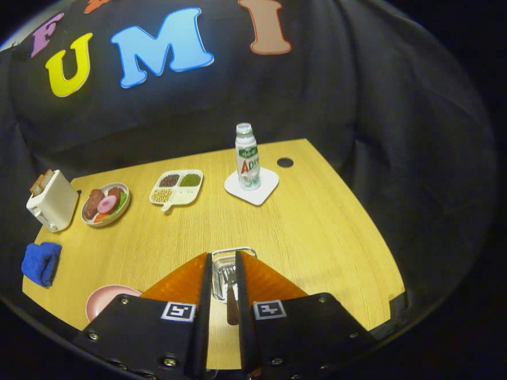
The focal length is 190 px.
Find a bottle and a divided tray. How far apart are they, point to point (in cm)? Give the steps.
Bottle: pixel (247, 157), depth ≈ 45.9 cm
Divided tray: pixel (176, 187), depth ≈ 57.0 cm
Difference across the image ≈ 22.7 cm
Depth difference = 57.0 - 45.9 = 11.1 cm
Straight-line distance = √(difference across the image² + depth difference²) = √(22.7² + 11.1²) = 25.3 cm
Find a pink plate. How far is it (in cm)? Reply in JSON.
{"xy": [101, 299], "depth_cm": 25.9}
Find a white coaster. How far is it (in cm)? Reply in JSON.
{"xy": [267, 192], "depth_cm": 50.6}
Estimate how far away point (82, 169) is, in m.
0.765
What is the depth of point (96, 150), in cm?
71.7
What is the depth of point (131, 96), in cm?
59.1
